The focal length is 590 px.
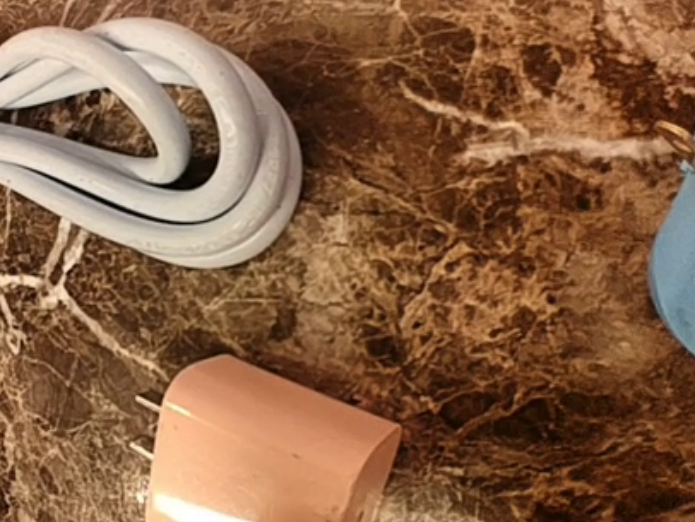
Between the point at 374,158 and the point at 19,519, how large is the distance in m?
0.18

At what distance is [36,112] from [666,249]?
0.541 ft

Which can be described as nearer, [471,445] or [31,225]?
[471,445]

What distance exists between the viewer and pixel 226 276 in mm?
132

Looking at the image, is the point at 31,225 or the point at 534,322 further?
the point at 31,225

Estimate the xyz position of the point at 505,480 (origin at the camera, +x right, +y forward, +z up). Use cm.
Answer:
(3.3, 11.0, -4.3)

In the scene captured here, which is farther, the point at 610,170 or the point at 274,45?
the point at 274,45

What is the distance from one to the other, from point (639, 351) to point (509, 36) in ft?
0.21

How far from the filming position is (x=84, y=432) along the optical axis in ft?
0.51

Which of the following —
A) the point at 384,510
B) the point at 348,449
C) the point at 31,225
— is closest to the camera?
the point at 348,449

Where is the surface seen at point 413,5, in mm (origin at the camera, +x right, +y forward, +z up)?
(14, 112, 52)

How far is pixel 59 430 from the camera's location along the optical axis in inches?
6.26

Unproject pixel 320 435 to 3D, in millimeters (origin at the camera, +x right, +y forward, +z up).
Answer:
(-4, 99, -30)

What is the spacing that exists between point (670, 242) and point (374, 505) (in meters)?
0.08

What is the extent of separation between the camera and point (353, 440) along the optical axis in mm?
99

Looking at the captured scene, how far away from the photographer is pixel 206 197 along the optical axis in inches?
4.46

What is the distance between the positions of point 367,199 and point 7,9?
0.14 metres

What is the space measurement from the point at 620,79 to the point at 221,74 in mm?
72

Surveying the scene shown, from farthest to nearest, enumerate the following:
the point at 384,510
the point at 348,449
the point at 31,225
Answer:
the point at 31,225
the point at 384,510
the point at 348,449

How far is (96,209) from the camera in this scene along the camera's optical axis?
0.419 ft

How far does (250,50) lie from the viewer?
0.416ft

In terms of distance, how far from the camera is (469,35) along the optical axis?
0.11 m

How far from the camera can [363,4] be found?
116mm
